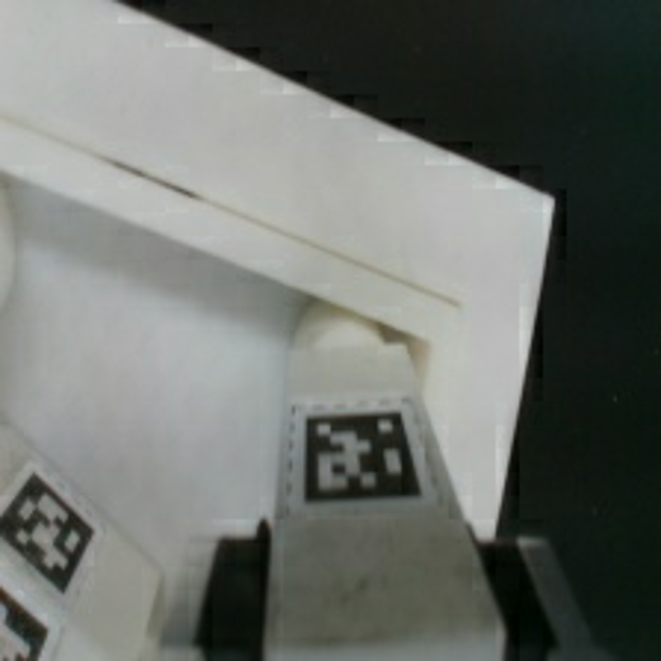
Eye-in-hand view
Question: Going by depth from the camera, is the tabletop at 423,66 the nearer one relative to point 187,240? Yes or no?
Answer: no

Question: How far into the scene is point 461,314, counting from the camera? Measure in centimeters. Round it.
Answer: 12cm

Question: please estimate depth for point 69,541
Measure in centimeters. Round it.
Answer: 13cm

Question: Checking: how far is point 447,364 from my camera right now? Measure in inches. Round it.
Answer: 5in

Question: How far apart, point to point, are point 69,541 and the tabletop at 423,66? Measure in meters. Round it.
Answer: 0.13m

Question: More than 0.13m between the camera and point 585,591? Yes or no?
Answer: yes

